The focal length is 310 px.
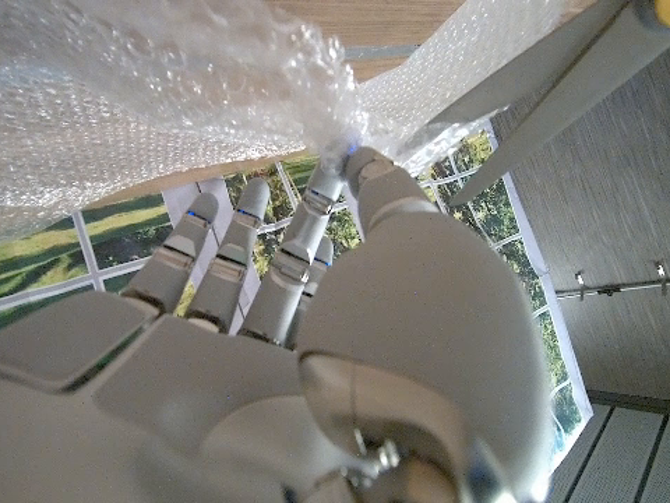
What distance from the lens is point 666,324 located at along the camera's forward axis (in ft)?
5.28

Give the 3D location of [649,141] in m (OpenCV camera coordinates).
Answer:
(1.268, -0.409, 1.422)

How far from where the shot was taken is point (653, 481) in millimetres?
1394

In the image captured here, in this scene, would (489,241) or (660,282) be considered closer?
(489,241)

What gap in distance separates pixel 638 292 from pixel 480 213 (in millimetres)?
1342

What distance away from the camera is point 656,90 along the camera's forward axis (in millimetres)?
1367

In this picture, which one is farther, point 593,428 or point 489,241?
point 593,428

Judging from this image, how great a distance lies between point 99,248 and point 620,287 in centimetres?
214.5

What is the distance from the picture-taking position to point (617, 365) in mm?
1813

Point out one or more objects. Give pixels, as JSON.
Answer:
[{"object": "wrap", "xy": [102, 97]}]

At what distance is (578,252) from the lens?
176.0 cm

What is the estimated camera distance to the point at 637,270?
161.1 centimetres

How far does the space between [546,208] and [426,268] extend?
81.53 inches

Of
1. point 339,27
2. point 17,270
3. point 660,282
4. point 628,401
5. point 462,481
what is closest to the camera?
point 462,481

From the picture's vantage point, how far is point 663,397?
171.0 cm

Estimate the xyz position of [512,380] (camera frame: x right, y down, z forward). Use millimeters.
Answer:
(27, 18, 50)

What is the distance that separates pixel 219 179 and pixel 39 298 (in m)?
0.29

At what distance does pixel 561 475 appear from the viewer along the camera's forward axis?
152.9 centimetres
